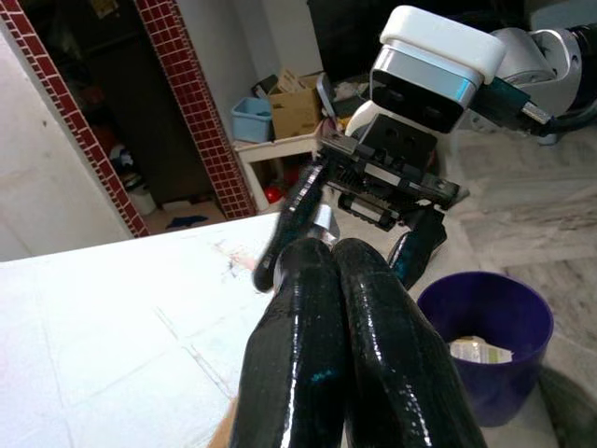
Report the depth value at the surface at 32,274.
64 cm
Of the two, the surface at 562,406 and the surface at 17,325, which one is farther back?
the surface at 562,406
Please compare the surface at 573,361 and the surface at 284,267 and say which is nearer to the camera.
the surface at 284,267
So how far away from us is the surface at 16,27 in this picture?
93 cm
What distance is there between the surface at 284,267 and the surface at 573,361?
120 cm
Estimate depth: the surface at 552,419.
88 cm
distance the surface at 32,274 and the surface at 16,27
69 cm
